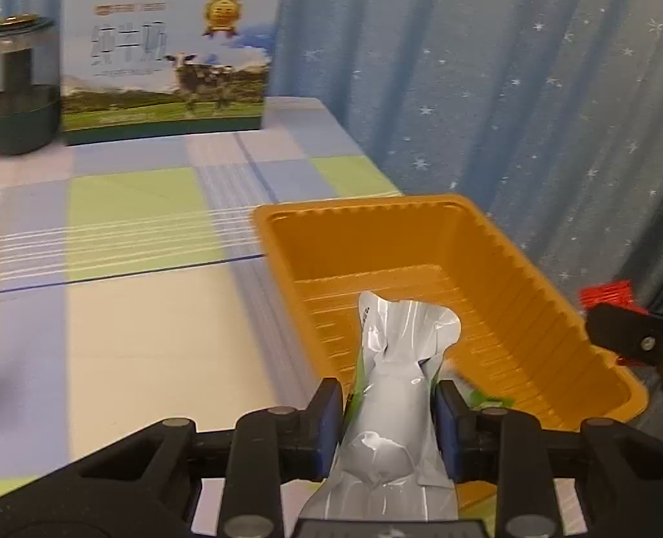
[INFO] shallower of the surface at (405,50) and the surface at (623,168): the surface at (405,50)
[INFO] estimated depth of the surface at (358,57): 79.2 cm
[INFO] distance from camera to the surface at (279,310): 39.9 cm
